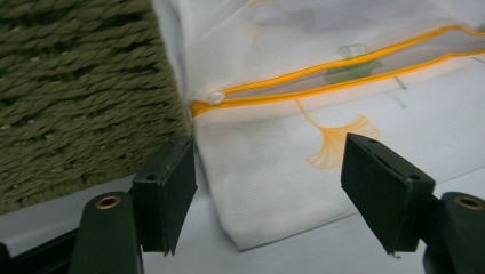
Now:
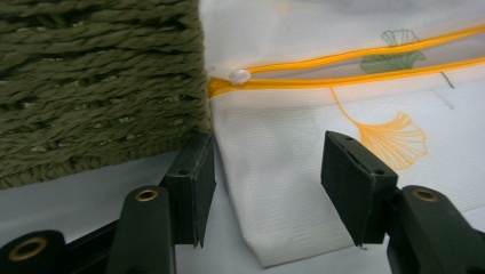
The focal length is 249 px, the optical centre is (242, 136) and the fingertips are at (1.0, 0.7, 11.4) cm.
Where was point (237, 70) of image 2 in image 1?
[213, 92]
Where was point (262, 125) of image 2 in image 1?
[237, 136]
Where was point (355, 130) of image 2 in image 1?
[319, 133]
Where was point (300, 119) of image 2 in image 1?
[270, 128]
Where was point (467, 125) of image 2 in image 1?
[417, 120]
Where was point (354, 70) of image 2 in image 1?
[315, 82]
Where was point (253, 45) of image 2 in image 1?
[227, 70]
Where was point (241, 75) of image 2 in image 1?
[217, 97]
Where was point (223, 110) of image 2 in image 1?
[204, 126]
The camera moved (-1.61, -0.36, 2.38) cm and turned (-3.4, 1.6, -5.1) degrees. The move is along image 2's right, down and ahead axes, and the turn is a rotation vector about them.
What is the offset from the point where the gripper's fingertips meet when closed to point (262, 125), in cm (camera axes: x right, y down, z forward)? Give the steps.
Match in image 1: (237, 136)
Lens distortion: small
Corrected for the turn = (237, 136) rotated by (3.4, -1.6, 5.1) degrees = (231, 120)
Shift in x = 231 - 262 = -31 px
Pixels from centre = 231 - 242 = -11 px
Depth = (focal length · move right - pixels from centre · move ahead) / shift = (249 · (-1.61) - (-11) · 2.38) / (-31) = (-400.89 - (-26.18)) / (-31) = -374.71 / (-31) = 12.1 cm
Right of the camera = (x - centre x) · depth / focal length = (262 - 242) · 12.1 / 249 = 1.0 cm
Down from the camera = (y - centre y) · depth / focal length = (125 - 136) · 12.1 / 249 = -0.5 cm
Offset = (right, down, depth) - fingertips = (1.0, -0.5, 12.1) - (1.0, 0.7, 11.4) = (0.0, -1.2, 0.7) cm
If I closed now, would that point be between the fingertips? maybe
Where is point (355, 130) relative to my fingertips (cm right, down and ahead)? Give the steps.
Match in image 1: (319, 133)
Lens distortion: small
Corrected for the turn = (319, 133) rotated by (3.4, -1.6, 5.1) degrees = (312, 125)
Shift in x = 312 - 355 = -43 px
Pixels from centre = 312 - 242 = 70 px
Depth = (focal length · move right - pixels from centre · move ahead) / shift = (249 · (-1.61) - 70 · 2.38) / (-43) = (-400.89 - 166.6) / (-43) = -567.49 / (-43) = 13.2 cm
Right of the camera = (x - centre x) · depth / focal length = (355 - 242) · 13.2 / 249 = 6.0 cm
Down from the camera = (y - centre y) · depth / focal length = (130 - 136) · 13.2 / 249 = -0.3 cm
Offset = (right, down, depth) - fingertips = (6.0, -0.3, 13.2) - (1.0, 0.7, 11.4) = (5.0, -1.0, 1.8) cm
If I closed now, would that point be between the fingertips? no
